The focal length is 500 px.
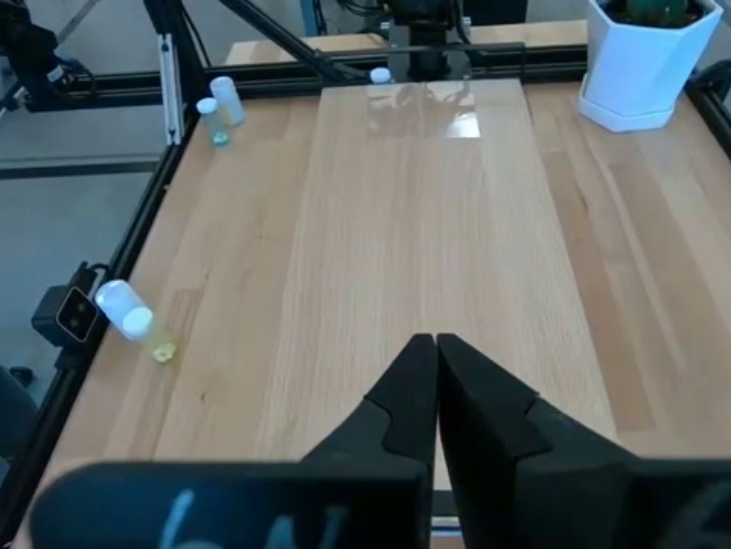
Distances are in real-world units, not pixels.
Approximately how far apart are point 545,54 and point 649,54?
0.740 ft

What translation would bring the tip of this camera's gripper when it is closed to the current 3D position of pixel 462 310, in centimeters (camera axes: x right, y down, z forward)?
(4.6, 0.5, 20.7)

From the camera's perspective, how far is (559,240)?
344 mm

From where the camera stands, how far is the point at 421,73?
28.74 inches

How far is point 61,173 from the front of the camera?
224.6 centimetres

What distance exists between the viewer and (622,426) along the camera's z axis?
398 mm

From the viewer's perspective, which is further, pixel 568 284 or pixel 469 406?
pixel 568 284

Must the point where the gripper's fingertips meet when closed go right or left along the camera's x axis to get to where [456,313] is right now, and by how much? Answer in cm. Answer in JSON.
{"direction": "right", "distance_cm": 4.2}

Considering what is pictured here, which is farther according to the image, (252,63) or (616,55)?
(252,63)

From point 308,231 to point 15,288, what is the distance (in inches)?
73.96

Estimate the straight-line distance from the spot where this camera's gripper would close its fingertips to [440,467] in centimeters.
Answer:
17.2

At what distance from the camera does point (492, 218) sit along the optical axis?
363 mm

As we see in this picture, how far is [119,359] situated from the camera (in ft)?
1.643

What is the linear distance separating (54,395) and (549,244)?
0.463 metres

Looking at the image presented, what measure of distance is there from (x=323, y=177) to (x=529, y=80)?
1.560 ft

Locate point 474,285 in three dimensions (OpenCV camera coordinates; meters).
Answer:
(0.073, 0.008, 0.327)

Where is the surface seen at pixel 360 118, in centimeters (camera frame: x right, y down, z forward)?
(-0.5, -14.6, 46.2)

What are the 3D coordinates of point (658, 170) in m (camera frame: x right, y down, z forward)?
(0.358, -0.127, 0.583)

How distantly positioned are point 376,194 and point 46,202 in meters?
2.200

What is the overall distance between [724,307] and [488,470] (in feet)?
1.660

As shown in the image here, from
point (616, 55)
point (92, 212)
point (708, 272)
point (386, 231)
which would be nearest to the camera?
point (386, 231)

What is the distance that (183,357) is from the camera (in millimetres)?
492

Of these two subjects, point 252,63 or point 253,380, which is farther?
point 252,63

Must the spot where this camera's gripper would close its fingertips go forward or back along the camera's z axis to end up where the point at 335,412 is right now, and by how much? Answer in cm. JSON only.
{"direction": "forward", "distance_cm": 17.3}

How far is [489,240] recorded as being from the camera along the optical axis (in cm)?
35.0

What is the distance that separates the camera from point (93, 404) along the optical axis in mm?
472

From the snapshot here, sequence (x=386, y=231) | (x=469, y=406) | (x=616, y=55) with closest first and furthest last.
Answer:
(x=469, y=406) < (x=386, y=231) < (x=616, y=55)
